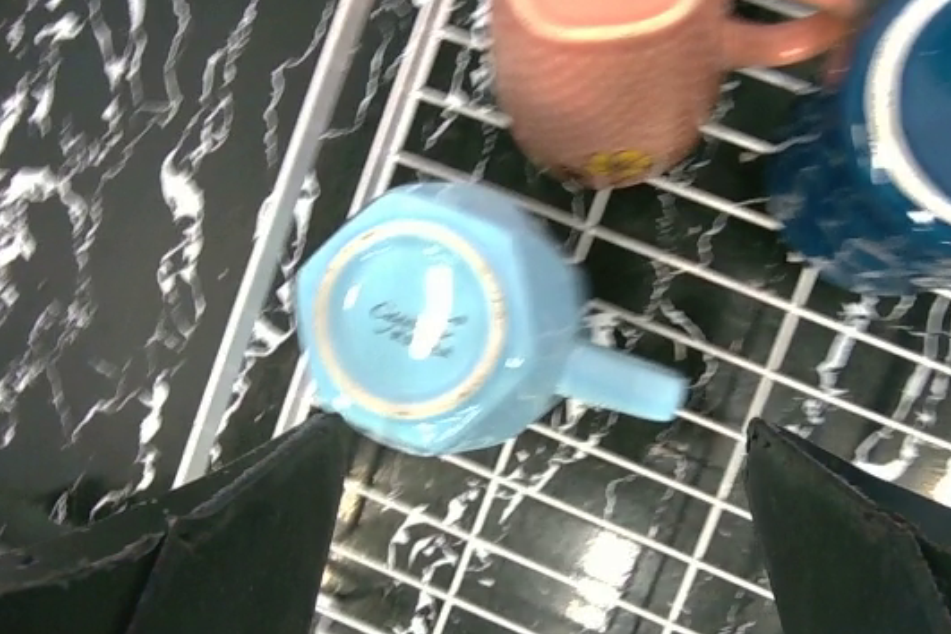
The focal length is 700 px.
Q1. Horizontal direction for moving the dark blue mug seen at (x=948, y=160) to the terracotta cup seen at (x=618, y=40)? (left/right)
(A) right
(B) left
A1. B

Q2. i'm wondering: would 21 cm forward take the fingertips past the terracotta cup seen at (x=618, y=40)?
(A) No
(B) Yes
A2. B

Q3. To get the dark blue mug seen at (x=948, y=160) to the terracotta cup seen at (x=618, y=40), which way does it have to go in the frame: down or up?
(A) down
(B) up
A3. B

